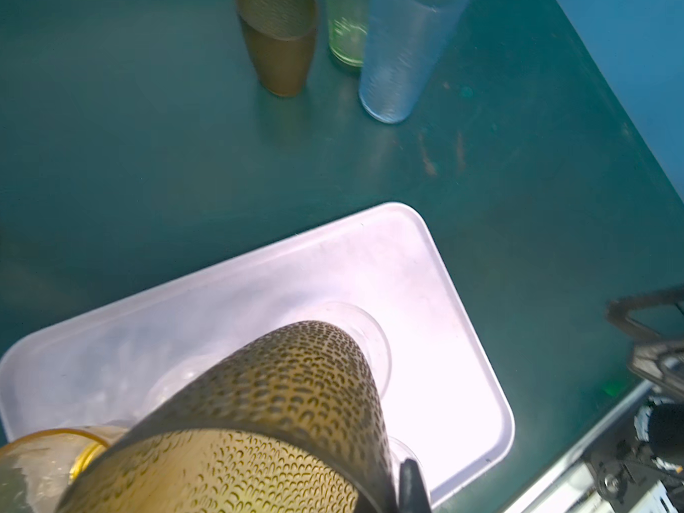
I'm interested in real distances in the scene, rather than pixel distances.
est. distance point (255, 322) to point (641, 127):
592 millimetres
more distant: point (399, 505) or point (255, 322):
point (255, 322)
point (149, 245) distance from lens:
328 millimetres
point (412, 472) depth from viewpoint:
83 millimetres
